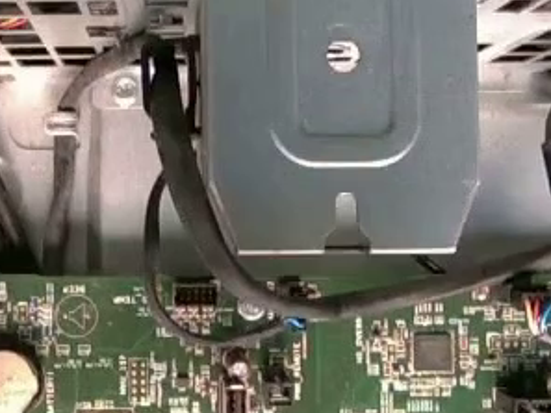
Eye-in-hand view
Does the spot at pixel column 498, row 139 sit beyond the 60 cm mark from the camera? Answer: No.
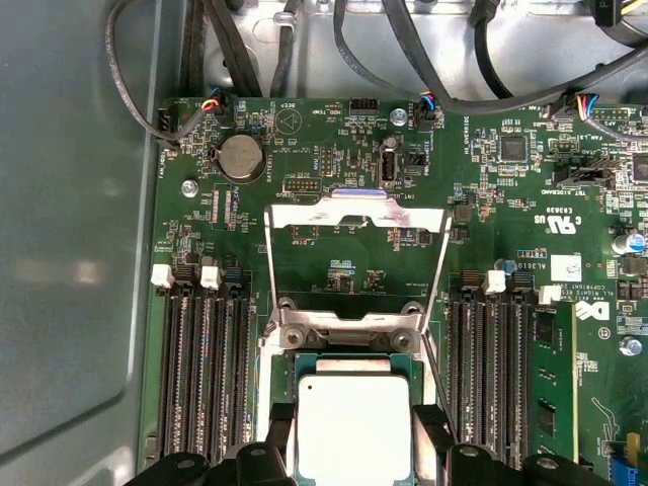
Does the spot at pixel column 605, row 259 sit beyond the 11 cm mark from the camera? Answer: Yes.
